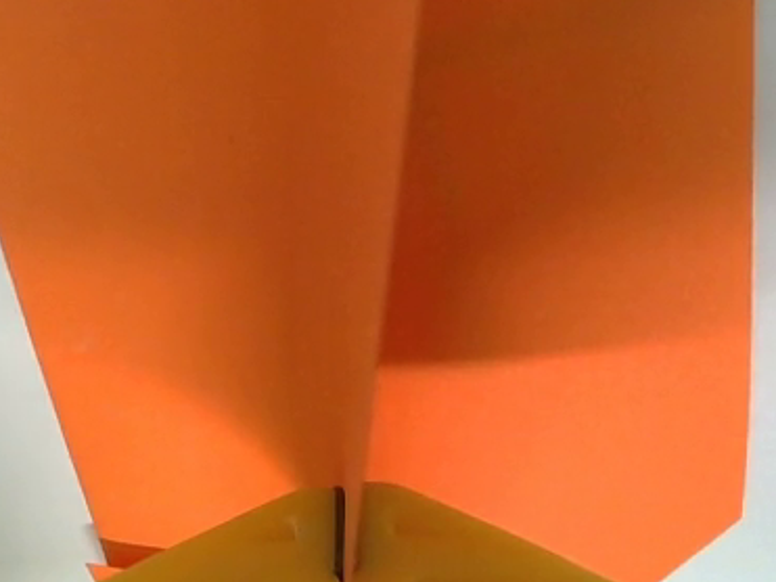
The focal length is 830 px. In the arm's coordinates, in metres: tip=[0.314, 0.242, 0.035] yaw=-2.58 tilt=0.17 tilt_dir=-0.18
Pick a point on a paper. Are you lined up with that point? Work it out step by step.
Paper: at (183, 158)
Where the gripper would land: (362, 432)
Error right in the picture ≈ -0.021 m
Error up in the picture ≈ 0.038 m
Picture right, in the arm's axes = (cos(yaw), sin(yaw)) = (cos(-2.58), sin(-2.58)) = (-0.846, -0.533)
Picture up, in the arm's axes = (-sin(yaw), cos(yaw)) = (0.533, -0.846)
Move = error right × picture right + error up × picture up = -0.021 × (-0.846, -0.533) + 0.038 × (0.533, -0.846) = (0.038, -0.021) m
Target = tip + move = (0.314, 0.242) + (0.038, -0.021) = (0.352, 0.221) m
Length of the move = √(0.038² + (-0.021)²) = 0.043 m
Lined up (within 0.02 m)? 0.043 ≥ 0.02, so no
